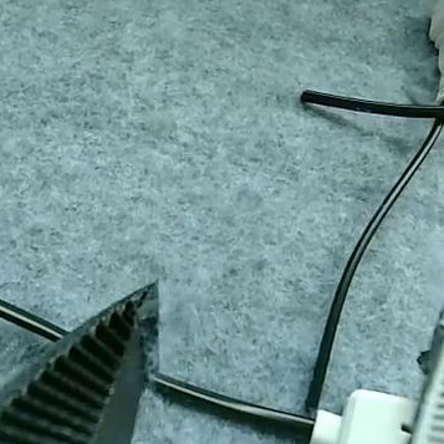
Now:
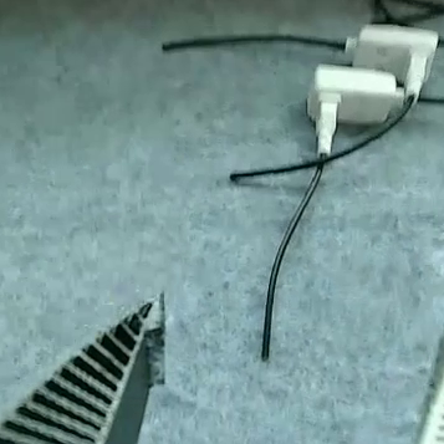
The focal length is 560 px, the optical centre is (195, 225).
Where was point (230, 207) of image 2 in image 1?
[290, 143]
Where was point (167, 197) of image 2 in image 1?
[201, 102]
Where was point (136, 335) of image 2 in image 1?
on the gripper
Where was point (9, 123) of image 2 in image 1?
out of view
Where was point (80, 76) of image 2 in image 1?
out of view
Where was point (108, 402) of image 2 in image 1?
on the gripper
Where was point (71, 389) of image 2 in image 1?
on the gripper
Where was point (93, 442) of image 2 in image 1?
on the gripper
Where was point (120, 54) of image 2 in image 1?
out of view
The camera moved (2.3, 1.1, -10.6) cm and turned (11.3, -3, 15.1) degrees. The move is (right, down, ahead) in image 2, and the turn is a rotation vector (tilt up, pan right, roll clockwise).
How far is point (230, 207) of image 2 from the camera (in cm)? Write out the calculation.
Same point in image 1: (290, 143)
Lens distortion: small
With the camera's turn undone = (290, 143) rotated by (-11.3, 3, -15.1) degrees = (309, 227)
Parallax in x = 309 − 230 = 79 px
Pixels from centre = 309 − 195 = 114 px
Depth = (focal length × move right − pixels from centre × move ahead) / parallax = (560 × 2.3 − 114 × (-10.6)) / 79 = (1288 − (-1208.4)) / 79 = 2496.4 / 79 = 31.6 cm
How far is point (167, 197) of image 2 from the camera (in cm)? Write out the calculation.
Same point in image 1: (201, 102)
Lens distortion: small
With the camera's turn undone = (201, 102) rotated by (-11.3, 3, -15.1) degrees = (212, 212)
Parallax in x = 212 − 167 = 45 px
Pixels from centre = 212 − 195 = 17 px
Depth = (focal length × move right − pixels from centre × move ahead) / parallax = (560 × 2.3 − 17 × (-10.6)) / 45 = (1288 − (-180.2)) / 45 = 1468.2 / 45 = 32.6 cm
